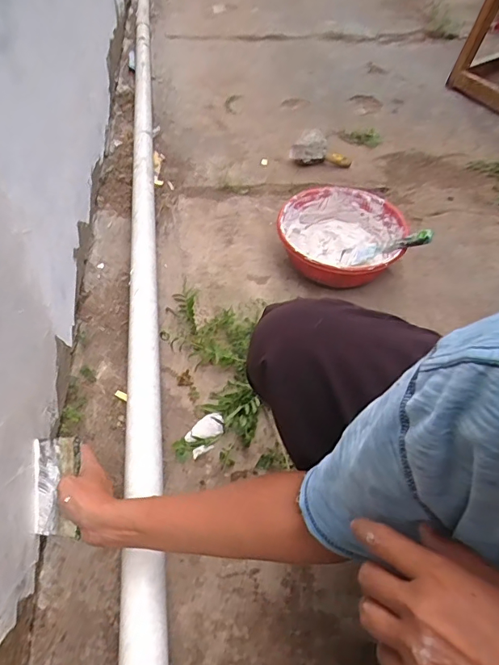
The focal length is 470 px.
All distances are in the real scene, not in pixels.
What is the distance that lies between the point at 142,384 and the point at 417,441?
0.494 metres

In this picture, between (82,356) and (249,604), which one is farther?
(82,356)

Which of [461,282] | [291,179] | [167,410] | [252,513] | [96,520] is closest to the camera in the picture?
[252,513]

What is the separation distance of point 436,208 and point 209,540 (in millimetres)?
1008

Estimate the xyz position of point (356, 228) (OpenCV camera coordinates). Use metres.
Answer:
(0.237, -0.230, 1.043)

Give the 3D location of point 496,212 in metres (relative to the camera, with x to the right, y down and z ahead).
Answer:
(0.608, -0.295, 1.156)

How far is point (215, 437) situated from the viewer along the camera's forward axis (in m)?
0.747

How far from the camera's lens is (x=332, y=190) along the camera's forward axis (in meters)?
1.040

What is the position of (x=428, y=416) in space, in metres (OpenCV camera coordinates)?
(0.092, 0.043, 0.243)

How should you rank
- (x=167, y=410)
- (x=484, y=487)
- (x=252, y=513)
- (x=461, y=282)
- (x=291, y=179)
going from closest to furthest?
(x=484, y=487) < (x=252, y=513) < (x=167, y=410) < (x=461, y=282) < (x=291, y=179)

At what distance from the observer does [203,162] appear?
1260 millimetres

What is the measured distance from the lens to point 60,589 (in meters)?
0.610

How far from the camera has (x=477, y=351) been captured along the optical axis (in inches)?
8.65

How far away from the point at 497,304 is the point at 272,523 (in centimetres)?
76.4

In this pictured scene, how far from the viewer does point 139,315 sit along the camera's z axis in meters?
0.768

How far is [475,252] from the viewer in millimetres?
1060

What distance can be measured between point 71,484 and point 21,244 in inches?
12.55

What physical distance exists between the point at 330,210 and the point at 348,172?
0.258 m

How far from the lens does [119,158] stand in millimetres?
1247

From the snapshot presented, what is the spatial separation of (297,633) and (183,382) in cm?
40.3

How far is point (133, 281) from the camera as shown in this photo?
0.836 metres

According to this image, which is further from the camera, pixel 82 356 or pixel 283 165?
pixel 283 165

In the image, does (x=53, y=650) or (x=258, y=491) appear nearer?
(x=258, y=491)
